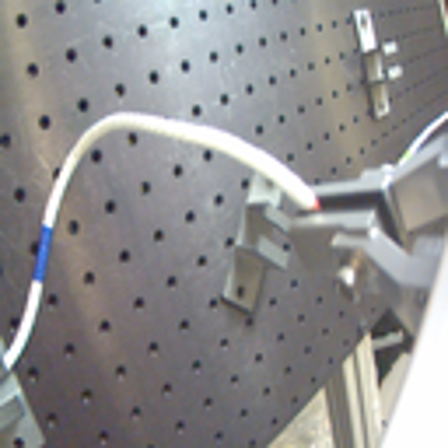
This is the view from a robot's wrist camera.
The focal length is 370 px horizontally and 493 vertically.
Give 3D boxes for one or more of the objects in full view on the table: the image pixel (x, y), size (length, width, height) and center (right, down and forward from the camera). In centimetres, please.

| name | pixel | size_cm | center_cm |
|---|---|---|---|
| gray metal bracket | [253, 243] | [7.5, 3.2, 2.9] | [2.7, 1.1, 26.6] |

